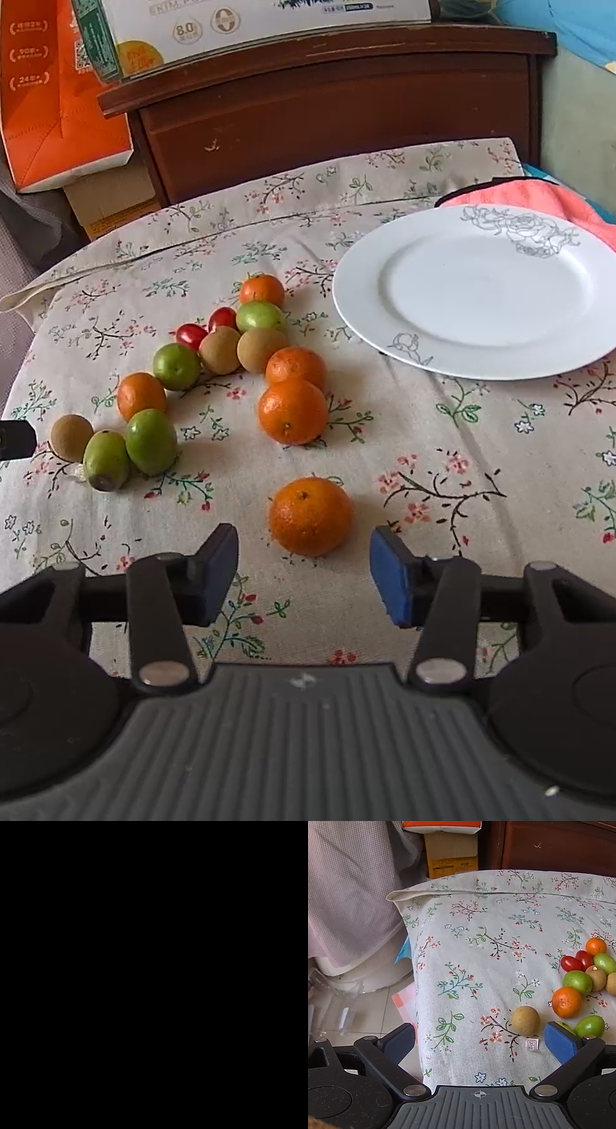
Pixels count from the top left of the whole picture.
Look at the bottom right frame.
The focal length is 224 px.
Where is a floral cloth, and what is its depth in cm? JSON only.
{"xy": [469, 950], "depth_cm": 27.5}
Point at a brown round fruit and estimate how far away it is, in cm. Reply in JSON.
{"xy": [526, 1021], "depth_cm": 18.9}
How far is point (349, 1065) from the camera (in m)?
0.08
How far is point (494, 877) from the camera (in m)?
0.38
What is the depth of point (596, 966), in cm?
23.7
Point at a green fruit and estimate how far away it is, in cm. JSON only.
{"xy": [590, 1026], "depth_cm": 17.9}
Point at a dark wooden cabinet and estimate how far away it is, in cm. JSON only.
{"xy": [571, 839], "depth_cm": 36.1}
